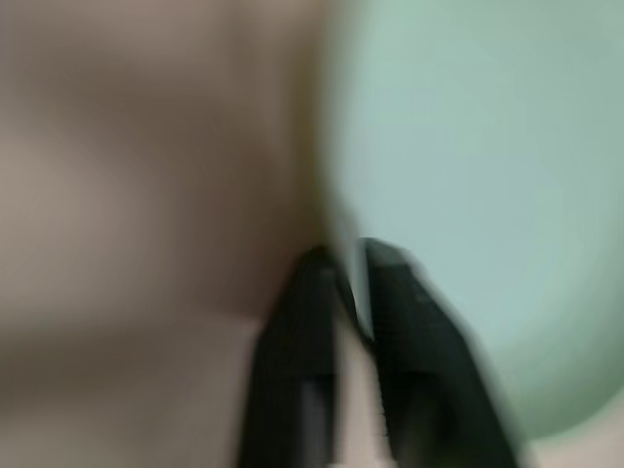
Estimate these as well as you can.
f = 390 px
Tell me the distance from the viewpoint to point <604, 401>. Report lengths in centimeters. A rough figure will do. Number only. 14
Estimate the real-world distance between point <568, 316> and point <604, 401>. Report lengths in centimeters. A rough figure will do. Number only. 3
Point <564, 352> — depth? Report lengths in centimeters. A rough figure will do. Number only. 15
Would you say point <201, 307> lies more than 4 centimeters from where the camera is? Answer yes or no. yes
